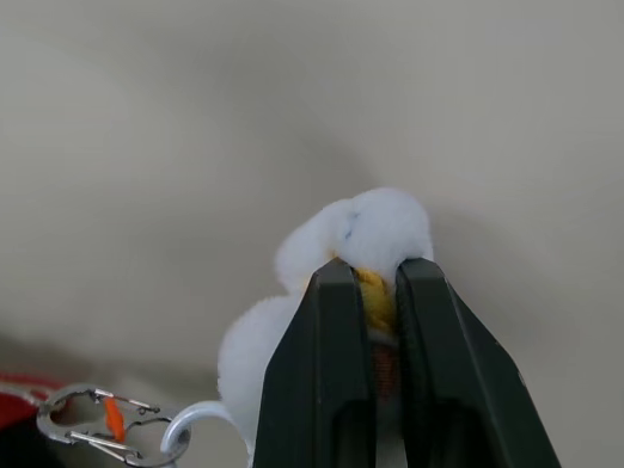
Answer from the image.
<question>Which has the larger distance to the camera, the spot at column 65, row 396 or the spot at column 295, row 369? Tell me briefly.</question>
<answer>The spot at column 65, row 396 lies farther out.</answer>
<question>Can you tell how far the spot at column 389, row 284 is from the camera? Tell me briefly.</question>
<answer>Maybe 8.5 cm.</answer>
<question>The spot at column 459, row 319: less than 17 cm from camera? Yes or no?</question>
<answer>Yes</answer>
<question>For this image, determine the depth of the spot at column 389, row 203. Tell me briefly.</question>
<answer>The depth is 9.6 cm.</answer>
